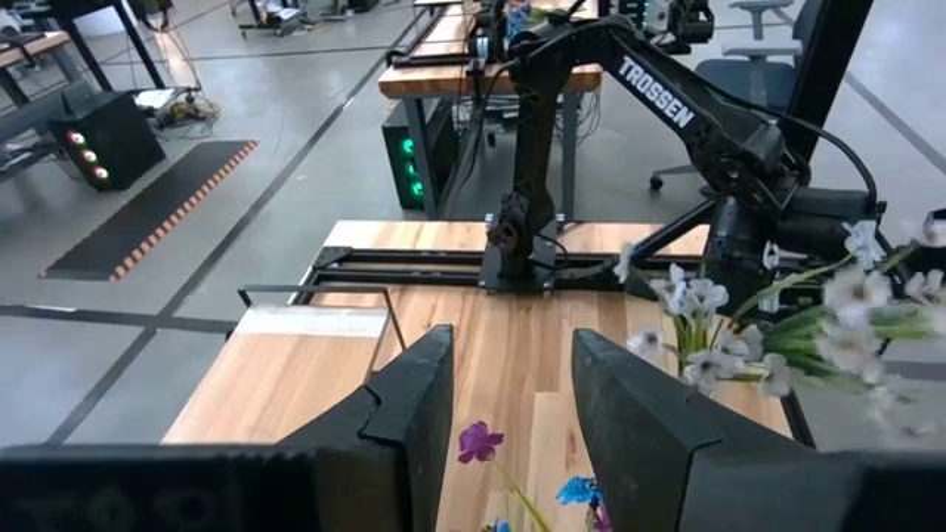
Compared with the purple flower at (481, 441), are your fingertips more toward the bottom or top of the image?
top

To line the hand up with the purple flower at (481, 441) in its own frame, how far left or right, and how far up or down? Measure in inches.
left by 0.3, then down by 7.3

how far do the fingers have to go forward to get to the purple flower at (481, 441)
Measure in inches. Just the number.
7.6

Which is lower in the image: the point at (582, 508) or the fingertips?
the point at (582, 508)

